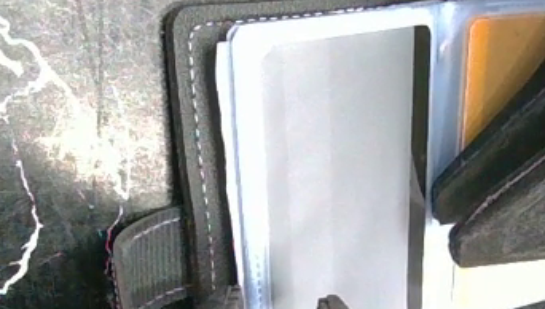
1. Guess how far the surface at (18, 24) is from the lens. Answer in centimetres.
12.4
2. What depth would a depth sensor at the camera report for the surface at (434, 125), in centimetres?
17.9
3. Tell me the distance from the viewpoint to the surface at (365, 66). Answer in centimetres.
16.1
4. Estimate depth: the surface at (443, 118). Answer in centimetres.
18.0
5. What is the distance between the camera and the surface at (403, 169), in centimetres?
17.5
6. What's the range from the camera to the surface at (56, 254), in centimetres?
13.5
